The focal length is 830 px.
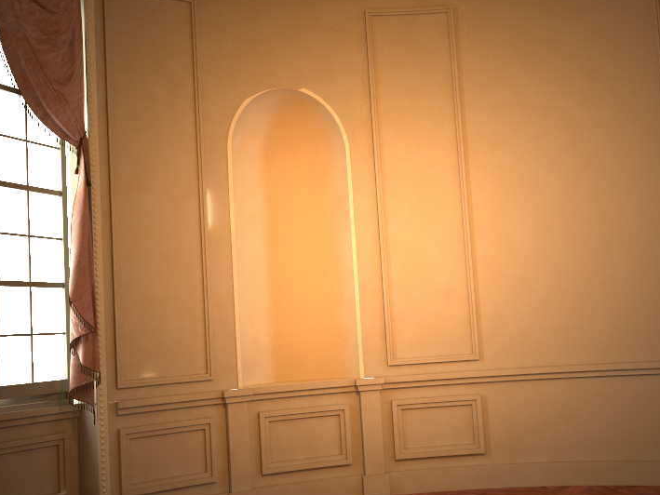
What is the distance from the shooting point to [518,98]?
642 cm

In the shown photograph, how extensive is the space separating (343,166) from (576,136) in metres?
1.81

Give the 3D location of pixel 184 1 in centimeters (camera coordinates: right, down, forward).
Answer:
(-106, -181, 616)

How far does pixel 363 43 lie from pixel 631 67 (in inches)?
81.5

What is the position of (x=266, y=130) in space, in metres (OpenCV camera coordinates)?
(-0.51, -0.94, 6.70)

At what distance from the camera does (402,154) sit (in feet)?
21.3

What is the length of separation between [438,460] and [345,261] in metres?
1.68

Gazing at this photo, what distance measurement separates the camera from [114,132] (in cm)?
572

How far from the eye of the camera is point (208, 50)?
6.21 meters

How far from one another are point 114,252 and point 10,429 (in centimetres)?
128

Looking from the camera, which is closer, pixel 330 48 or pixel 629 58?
pixel 629 58

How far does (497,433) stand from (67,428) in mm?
3090

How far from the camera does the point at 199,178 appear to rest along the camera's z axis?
238 inches

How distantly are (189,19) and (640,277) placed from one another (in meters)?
3.84

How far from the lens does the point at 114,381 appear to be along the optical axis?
218 inches

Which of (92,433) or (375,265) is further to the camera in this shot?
(375,265)

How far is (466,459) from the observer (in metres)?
6.23

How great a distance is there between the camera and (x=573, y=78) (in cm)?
629

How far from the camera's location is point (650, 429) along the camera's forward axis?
5.88 metres

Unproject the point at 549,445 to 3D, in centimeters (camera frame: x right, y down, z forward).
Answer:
(166, 149, 613)

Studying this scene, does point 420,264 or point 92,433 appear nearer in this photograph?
point 92,433

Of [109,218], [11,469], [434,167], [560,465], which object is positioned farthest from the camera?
[434,167]

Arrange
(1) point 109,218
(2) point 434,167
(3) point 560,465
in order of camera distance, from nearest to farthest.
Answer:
(1) point 109,218 < (3) point 560,465 < (2) point 434,167
